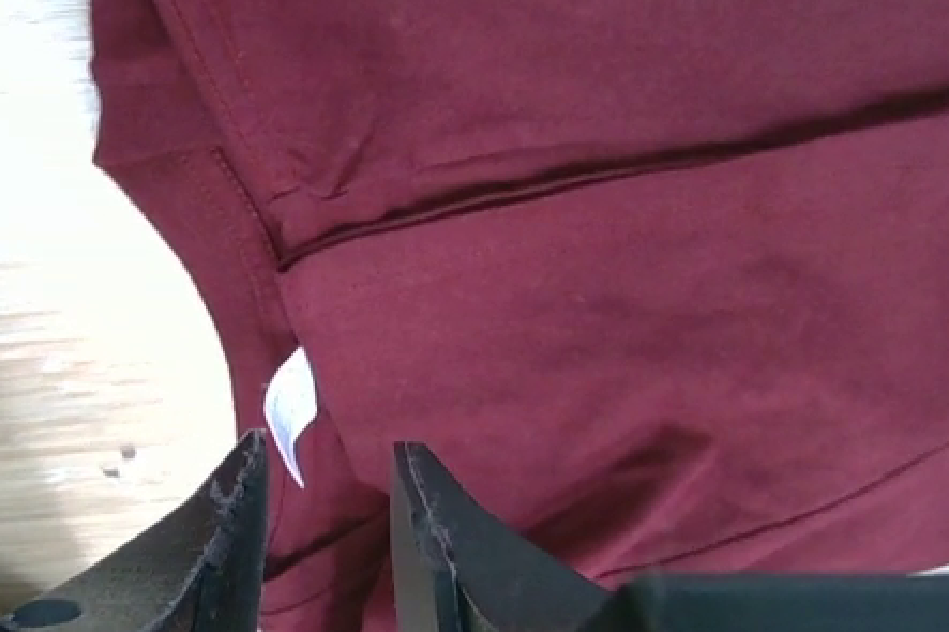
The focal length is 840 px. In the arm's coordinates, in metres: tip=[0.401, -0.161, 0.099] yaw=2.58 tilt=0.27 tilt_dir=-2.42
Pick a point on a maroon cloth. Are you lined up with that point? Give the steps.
Maroon cloth: pixel (611, 155)
Spot straight below the gripper: (313, 241)
Gap right in the picture ≈ 0.074 m
Gap up in the picture ≈ 0.020 m
Picture right, in the arm's axes = (cos(yaw), sin(yaw)) = (cos(2.58), sin(2.58)) = (-0.846, 0.533)
Picture up, in the arm's axes = (-sin(yaw), cos(yaw)) = (-0.533, -0.846)
Move = gap right × picture right + gap up × picture up = 0.074 × (-0.846, 0.533) + 0.020 × (-0.533, -0.846) = (-0.073, 0.023) m
Goal = tip + move = (0.401, -0.161) + (-0.073, 0.023) = (0.328, -0.138) m
Length of the move = √((-0.073)² + 0.023²) = 0.077 m
Lined up (within 0.02 m)? 0.077 ≥ 0.02, so no
